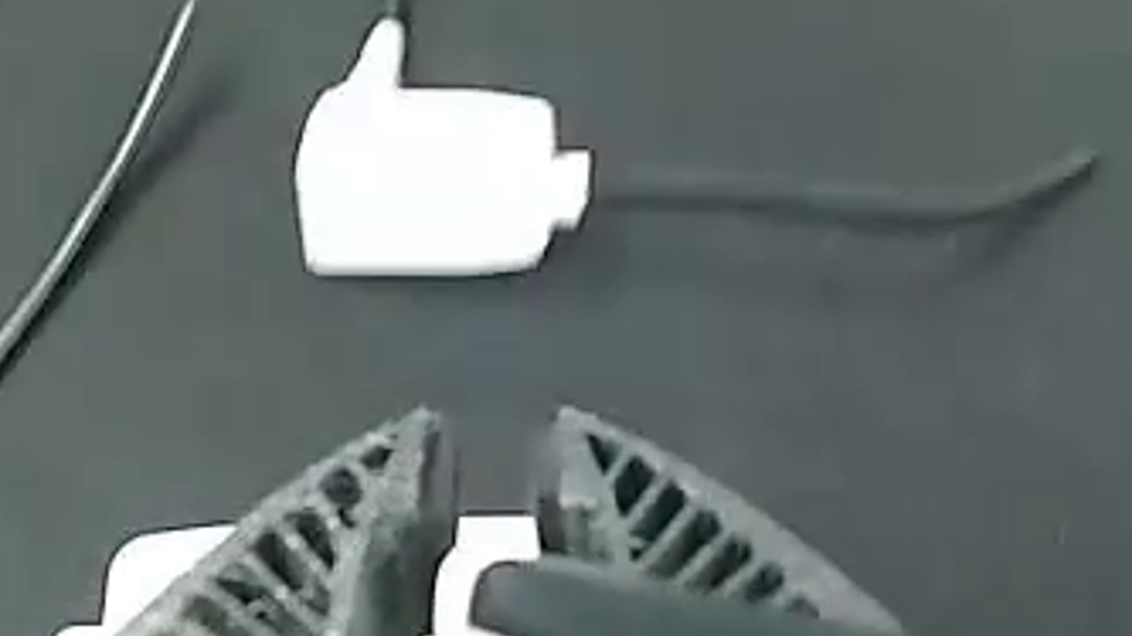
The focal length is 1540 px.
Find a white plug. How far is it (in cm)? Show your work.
Pixel: (419, 185)
Edge pixels: (300, 147), (555, 147)
Span in pixels = 555 - 300 = 255 px
Actual span ≈ 5.1 cm
Depth = focal length · actual span / span in pixels = 1540 · 5.1 / 255 = 30.8 cm
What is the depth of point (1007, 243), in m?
0.335
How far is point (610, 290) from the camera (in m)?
0.320
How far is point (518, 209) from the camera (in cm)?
31.5
